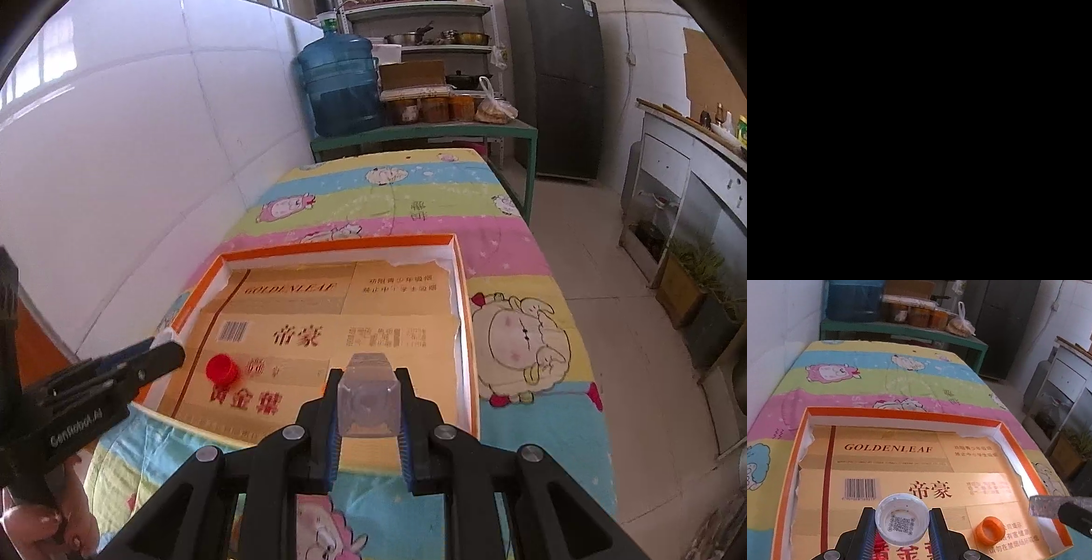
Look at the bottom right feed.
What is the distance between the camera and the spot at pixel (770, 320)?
30.5 cm
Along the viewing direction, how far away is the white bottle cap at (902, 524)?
11.2 cm
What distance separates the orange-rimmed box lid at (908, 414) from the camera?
30.8 cm
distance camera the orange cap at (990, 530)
20.4 cm
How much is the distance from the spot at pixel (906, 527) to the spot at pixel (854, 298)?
100.9 cm
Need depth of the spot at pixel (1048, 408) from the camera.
143.7 cm
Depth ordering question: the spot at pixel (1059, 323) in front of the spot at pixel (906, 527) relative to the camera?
no
